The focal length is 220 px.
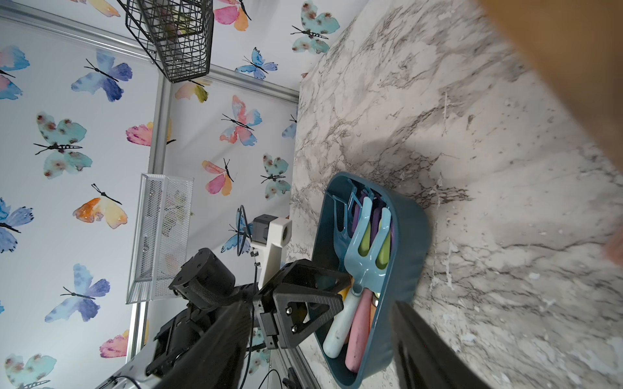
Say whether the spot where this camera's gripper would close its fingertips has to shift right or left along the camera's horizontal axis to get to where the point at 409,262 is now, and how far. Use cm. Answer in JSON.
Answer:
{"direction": "right", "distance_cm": 9.7}

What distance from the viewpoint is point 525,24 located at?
182 millimetres

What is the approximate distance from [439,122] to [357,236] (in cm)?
15.9

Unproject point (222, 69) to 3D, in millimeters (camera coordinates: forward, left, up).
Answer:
(668, 279, 354)

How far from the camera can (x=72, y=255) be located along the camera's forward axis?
57.3 cm

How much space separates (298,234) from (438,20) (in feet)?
1.662

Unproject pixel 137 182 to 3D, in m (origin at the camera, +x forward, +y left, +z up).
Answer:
(0.624, 0.505, 0.030)

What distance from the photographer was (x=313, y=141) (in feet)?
1.870

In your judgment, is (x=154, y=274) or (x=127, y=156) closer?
(x=154, y=274)

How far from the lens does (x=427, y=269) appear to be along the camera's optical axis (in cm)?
24.9

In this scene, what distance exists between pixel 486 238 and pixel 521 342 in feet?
0.251

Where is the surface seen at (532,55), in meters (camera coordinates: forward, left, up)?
(0.177, -0.179, 0.105)

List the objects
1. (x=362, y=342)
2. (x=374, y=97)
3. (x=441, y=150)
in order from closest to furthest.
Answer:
1. (x=441, y=150)
2. (x=362, y=342)
3. (x=374, y=97)

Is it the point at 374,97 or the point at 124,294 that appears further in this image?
the point at 124,294

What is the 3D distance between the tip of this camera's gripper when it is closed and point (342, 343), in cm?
23.8

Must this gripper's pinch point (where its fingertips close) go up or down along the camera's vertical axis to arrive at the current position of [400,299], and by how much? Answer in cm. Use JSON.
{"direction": "down", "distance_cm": 5.5}

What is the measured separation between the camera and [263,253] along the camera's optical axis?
10.51 inches

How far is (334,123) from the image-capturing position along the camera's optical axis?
0.476 meters

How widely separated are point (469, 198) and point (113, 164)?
2.659ft

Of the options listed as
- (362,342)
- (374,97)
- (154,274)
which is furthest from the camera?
(154,274)

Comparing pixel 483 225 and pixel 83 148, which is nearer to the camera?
pixel 483 225

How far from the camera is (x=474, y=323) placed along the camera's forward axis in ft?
0.658

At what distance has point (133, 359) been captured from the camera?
29.1 centimetres

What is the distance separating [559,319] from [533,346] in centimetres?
2.8

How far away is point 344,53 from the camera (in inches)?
18.27

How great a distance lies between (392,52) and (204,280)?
392 mm

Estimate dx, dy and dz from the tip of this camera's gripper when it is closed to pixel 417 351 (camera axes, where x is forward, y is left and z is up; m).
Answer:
(-0.023, -0.034, 0.002)
